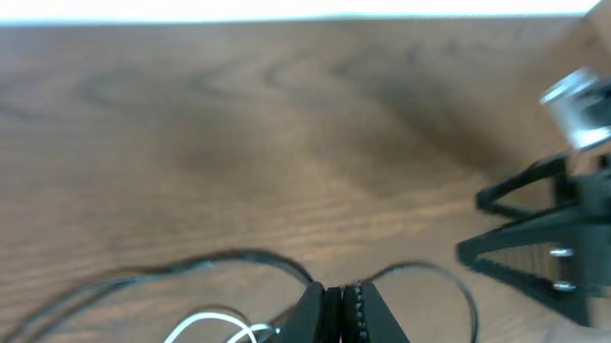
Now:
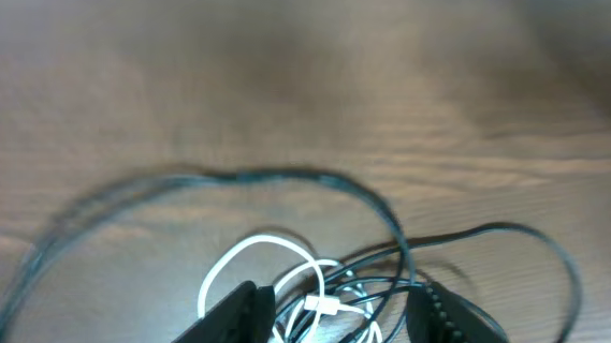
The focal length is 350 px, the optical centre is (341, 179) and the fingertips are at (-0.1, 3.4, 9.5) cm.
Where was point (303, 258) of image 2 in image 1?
[237, 327]
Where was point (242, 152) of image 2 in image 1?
[173, 249]
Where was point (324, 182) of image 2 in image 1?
[247, 259]
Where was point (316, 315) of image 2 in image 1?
out of view
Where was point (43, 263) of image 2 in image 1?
out of view
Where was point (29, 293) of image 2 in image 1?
out of view
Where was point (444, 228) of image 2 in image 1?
[354, 277]
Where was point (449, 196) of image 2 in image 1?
[353, 251]
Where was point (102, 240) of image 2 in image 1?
out of view
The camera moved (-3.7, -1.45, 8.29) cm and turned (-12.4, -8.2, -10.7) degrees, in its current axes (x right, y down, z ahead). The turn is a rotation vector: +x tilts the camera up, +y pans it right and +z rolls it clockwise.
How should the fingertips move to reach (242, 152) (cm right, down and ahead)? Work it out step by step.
Same point in image 1: (173, 249)
Lens distortion: small, but the shift is too small to rely on once the turn is undone
Depth ≈ 28.7 cm
Right of the camera = (x - centre x) * depth / focal length = (242 - 341) * 28.7 / 350 = -8.1 cm
Down from the camera = (y - centre y) * depth / focal length = (152 - 179) * 28.7 / 350 = -2.2 cm
Offset = (right, down, depth) - fingertips = (-8.1, -2.2, 28.7) - (-0.1, 3.4, 9.5) = (-8.0, -5.6, 19.2) cm
Between the fingers? no
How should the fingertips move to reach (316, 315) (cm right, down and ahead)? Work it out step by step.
Same point in image 1: out of view, so can't triangulate
Depth ≈ 27.5 cm
Right of the camera = (x - centre x) * depth / focal length = (316 - 341) * 27.5 / 350 = -2.0 cm
Down from the camera = (y - centre y) * depth / focal length = (315 - 179) * 27.5 / 350 = 10.7 cm
Offset = (right, down, depth) - fingertips = (-2.0, 10.7, 27.5) - (-0.1, 3.4, 9.5) = (-1.9, 7.3, 18.0) cm
Between the fingers? no
